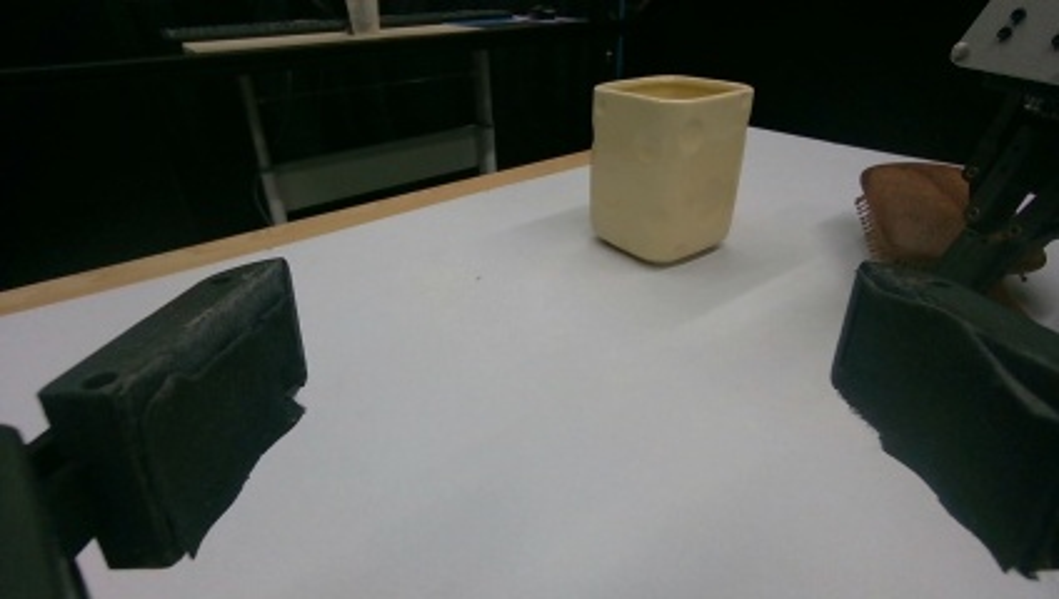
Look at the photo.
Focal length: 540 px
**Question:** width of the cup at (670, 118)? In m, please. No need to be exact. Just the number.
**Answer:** 0.10

